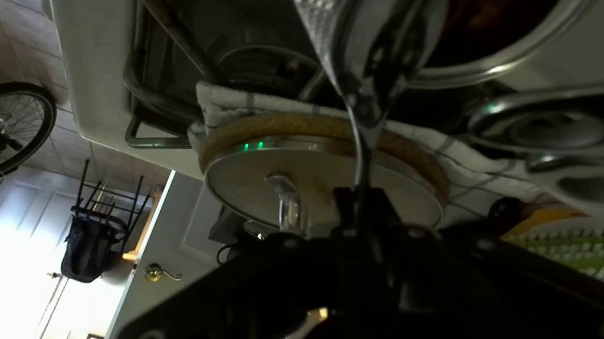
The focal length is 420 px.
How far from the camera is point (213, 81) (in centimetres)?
24.4

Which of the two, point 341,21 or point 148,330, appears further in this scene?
point 341,21

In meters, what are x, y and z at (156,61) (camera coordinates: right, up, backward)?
(-0.107, 0.080, -0.304)

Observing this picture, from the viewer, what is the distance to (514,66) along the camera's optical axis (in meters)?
0.147

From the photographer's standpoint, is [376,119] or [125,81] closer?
[376,119]

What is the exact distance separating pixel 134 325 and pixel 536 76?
24.3 centimetres

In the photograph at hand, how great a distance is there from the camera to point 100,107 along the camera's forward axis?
14.90 inches

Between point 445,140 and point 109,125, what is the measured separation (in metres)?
0.312

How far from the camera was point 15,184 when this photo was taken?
10.626 ft

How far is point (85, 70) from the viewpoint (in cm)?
33.4

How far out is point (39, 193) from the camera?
10.698 ft

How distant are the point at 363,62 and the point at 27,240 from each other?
12.217ft

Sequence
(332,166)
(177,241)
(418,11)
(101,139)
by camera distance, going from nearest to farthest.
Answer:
(418,11), (332,166), (101,139), (177,241)

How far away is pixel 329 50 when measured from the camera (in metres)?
0.141

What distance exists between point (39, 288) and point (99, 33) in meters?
3.452

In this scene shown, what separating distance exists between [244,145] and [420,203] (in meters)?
0.120

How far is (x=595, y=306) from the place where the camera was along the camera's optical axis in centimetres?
9.8

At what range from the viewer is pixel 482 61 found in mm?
151

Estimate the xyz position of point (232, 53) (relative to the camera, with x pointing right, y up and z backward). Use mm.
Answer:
(-47, 79, -286)

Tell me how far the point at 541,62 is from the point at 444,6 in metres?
0.129

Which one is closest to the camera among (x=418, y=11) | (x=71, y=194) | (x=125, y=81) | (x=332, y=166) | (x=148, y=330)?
(x=148, y=330)

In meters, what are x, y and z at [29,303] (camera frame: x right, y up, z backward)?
(-2.016, -0.996, -2.998)
